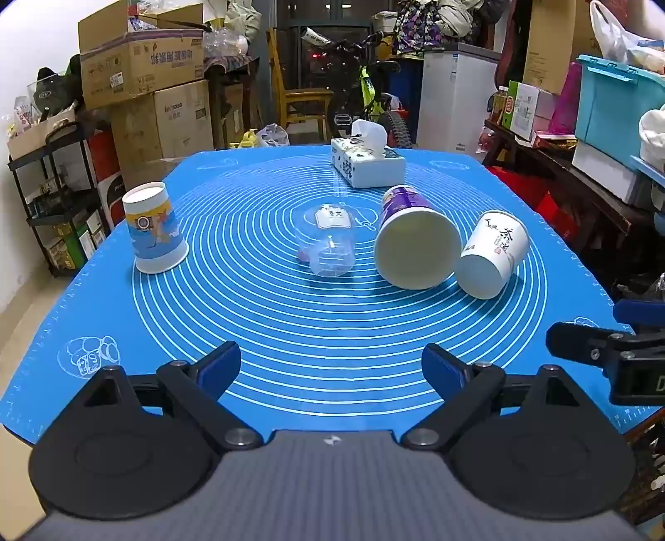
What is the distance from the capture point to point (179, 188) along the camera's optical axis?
48.6 cm

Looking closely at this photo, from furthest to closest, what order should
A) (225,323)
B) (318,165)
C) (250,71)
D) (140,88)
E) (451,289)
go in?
(250,71)
(140,88)
(318,165)
(451,289)
(225,323)

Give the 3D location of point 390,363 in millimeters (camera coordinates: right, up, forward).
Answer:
(42, -68, 225)

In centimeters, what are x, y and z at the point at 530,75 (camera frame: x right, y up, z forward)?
(76.3, 76.3, 84.1)

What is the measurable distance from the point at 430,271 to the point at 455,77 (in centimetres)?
143.2

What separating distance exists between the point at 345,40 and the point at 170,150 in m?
0.953

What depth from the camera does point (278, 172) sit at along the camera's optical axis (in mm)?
528

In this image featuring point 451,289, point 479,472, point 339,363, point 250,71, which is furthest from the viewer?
point 250,71

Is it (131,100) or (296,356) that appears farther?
(131,100)

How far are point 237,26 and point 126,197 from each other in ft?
5.923

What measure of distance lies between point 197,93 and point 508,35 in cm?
131.8

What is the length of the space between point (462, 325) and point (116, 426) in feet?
0.859

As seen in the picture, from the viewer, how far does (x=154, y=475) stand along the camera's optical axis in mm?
41

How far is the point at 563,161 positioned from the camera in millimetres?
736

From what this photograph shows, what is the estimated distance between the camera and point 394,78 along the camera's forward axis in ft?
6.669

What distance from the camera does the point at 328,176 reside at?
51.7cm

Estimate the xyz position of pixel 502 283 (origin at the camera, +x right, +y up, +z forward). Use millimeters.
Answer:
(152, -9, 252)

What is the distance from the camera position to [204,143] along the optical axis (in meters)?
1.161

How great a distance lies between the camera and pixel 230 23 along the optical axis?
1361 mm

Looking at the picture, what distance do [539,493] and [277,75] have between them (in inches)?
86.11

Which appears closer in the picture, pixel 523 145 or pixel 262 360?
pixel 262 360

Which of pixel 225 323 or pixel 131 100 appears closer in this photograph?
pixel 225 323

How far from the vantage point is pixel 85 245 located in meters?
0.880
